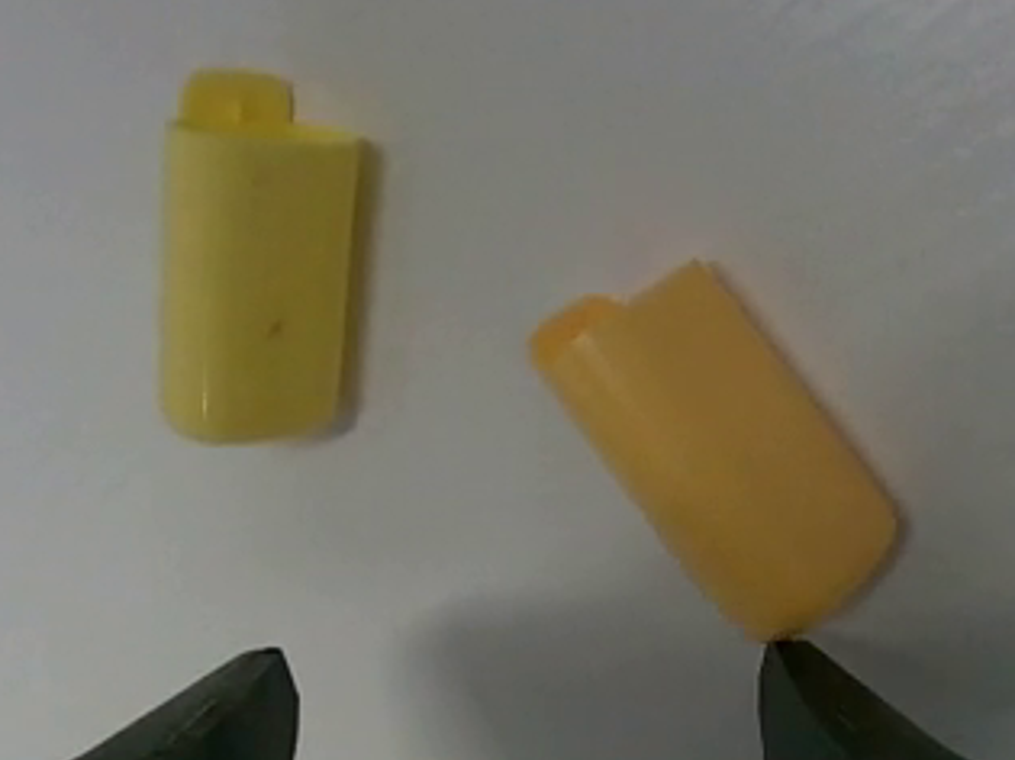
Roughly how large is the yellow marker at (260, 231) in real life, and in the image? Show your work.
Actual size: about 4.7 cm
Edges: (255, 440), (264, 76)
Apparent size = sqrt((264 - 255)^2 + (440 - 76)^2) = 364 px
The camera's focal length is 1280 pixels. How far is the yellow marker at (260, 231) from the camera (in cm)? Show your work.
Distance = focal length * actual size / apparent size = 1280 * 4.7 / 364 = 16.5 cm
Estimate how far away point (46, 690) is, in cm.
22.1
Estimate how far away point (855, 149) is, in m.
0.139
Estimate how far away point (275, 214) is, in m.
0.155
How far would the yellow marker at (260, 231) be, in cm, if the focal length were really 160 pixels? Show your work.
Distance = focal length * actual size / apparent size = 160 * 4.7 / 364 = 2.1 cm
